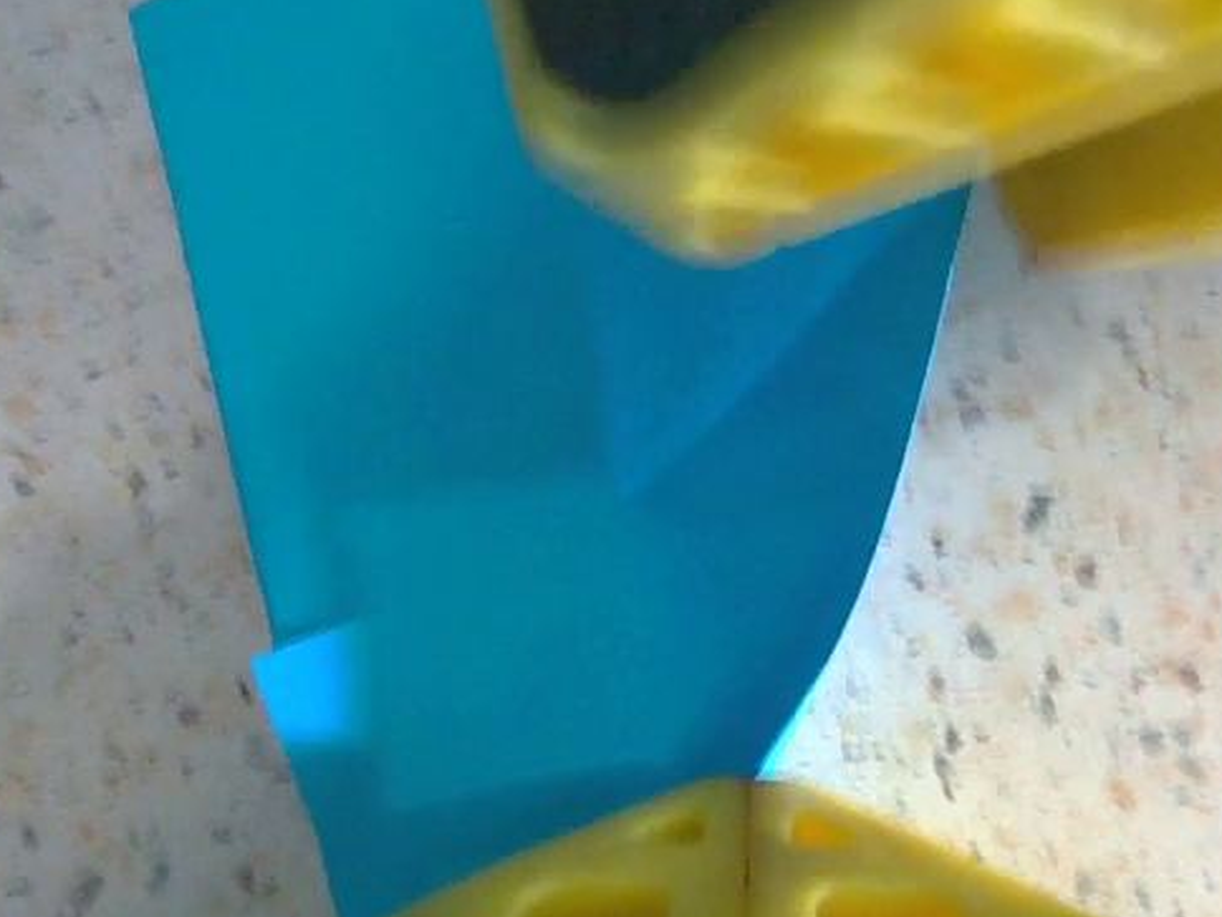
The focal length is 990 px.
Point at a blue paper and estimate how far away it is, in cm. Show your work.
Position in the image: (564, 473)
Edge pixels: (232, 460), (934, 325)
Size in pixels = √((934 - 232)² + (460 - 325)²) = 715 px
True size ≈ 9.1 cm
Depth = focal length · true size / size in pixels = 990 · 9.1 / 715 = 12.6 cm
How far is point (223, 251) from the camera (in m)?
0.14
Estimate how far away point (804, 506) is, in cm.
11.8
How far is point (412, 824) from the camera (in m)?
0.10
